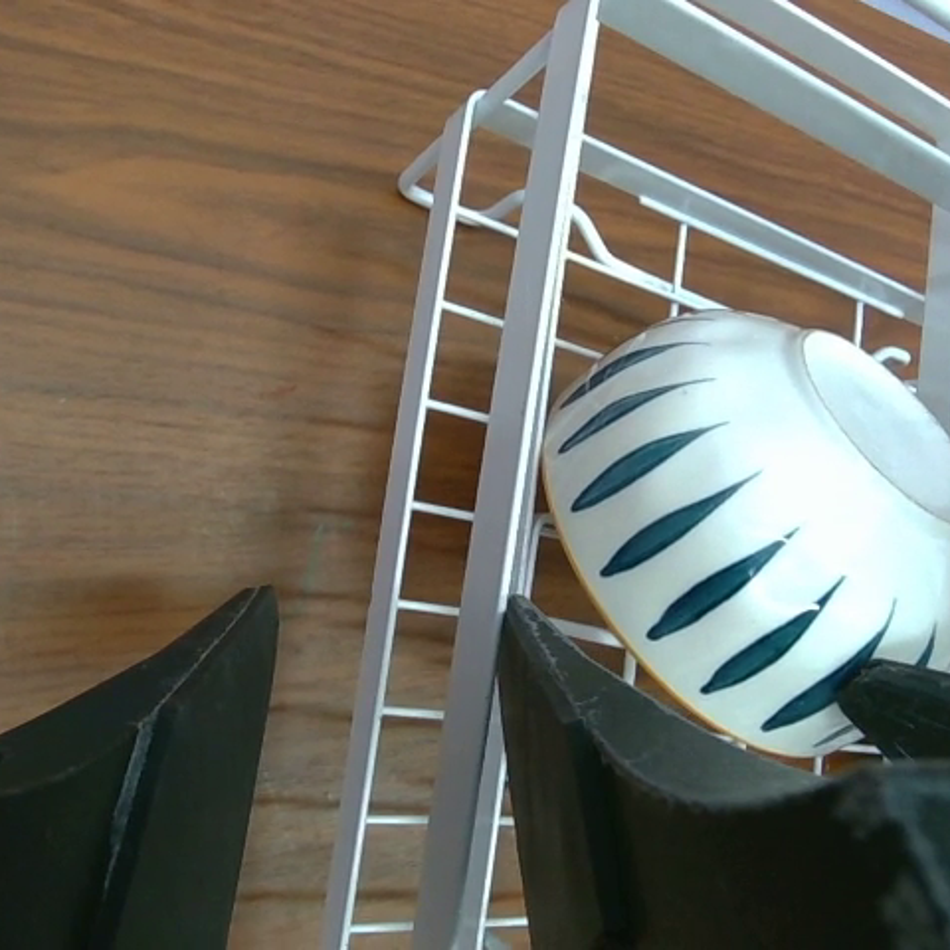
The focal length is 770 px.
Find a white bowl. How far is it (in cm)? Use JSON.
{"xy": [766, 513], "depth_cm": 14.5}
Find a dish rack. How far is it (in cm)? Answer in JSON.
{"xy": [751, 68], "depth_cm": 17.2}
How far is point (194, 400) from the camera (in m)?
0.220
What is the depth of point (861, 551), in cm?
14.3
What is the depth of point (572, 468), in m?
0.170
